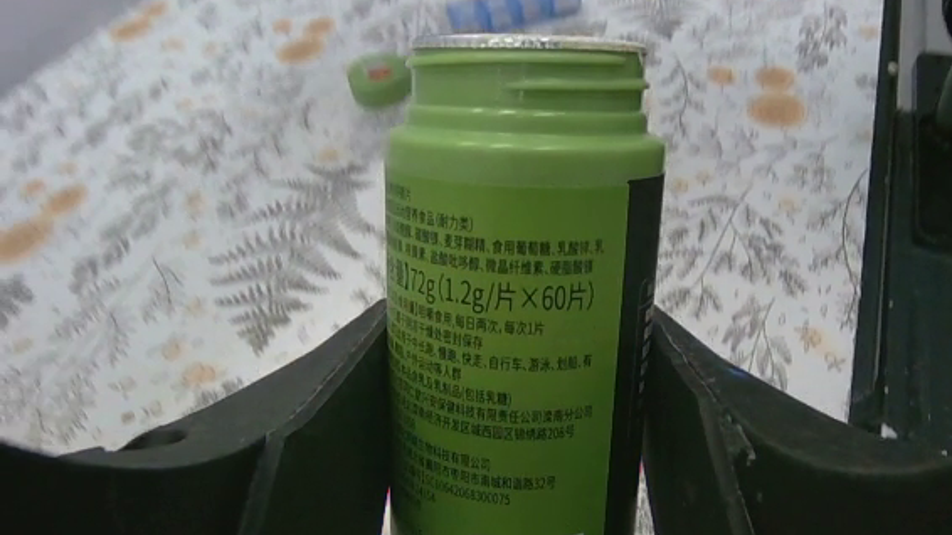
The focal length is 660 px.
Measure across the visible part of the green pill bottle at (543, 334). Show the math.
Actual size ~ 4.5 cm
Opposite edges: (389, 334), (650, 334)
Size in the image = 650 - 389 = 261 px
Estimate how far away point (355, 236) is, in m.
0.417
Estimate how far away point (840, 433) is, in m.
0.076
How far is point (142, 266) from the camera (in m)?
0.415
